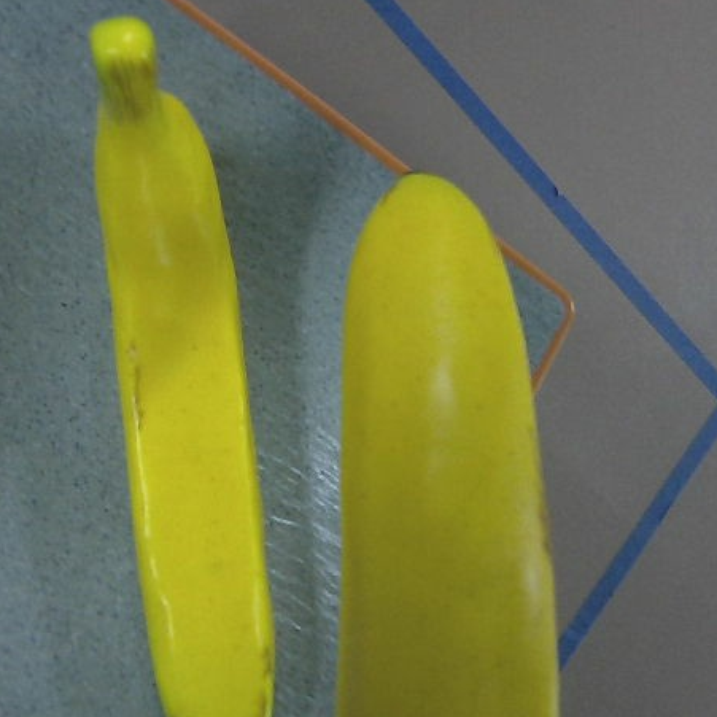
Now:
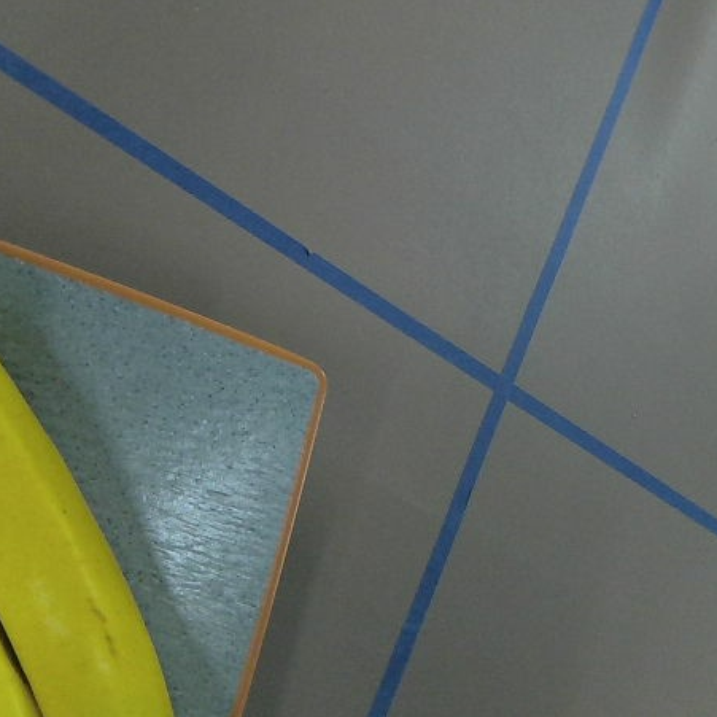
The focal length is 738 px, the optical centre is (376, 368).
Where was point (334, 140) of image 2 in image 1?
[611, 82]
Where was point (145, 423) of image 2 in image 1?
hidden
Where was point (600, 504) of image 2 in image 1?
out of view
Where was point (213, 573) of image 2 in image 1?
hidden
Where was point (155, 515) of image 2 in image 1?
hidden
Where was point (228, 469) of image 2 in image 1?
hidden
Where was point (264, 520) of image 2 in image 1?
hidden
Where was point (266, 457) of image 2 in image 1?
hidden
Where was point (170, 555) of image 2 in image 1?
hidden
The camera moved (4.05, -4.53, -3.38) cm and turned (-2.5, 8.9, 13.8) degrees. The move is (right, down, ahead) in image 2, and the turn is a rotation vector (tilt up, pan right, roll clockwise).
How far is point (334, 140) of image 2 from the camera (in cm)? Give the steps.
Same point in image 1: (611, 82)
Lens distortion: small
Without the rotation = (611, 82) rotated by (2.5, -8.9, -13.8) degrees = (417, 19)
Disparity in y = 19 - 140 = -121 px
Pixels from centre = 19 - 368 = -349 px
Depth = (focal length × move down - pixels from centre × move ahead) / disparity = (738 × (-4.53) - (-349) × (-3.38)) / (-121) = (-3343.14 - 1179.62) / (-121) = -4522.76 / (-121) = 37.4 cm
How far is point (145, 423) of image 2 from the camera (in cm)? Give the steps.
Same point in image 1: hidden, so can't triangulate
Estimated depth ≈ 27.5 cm
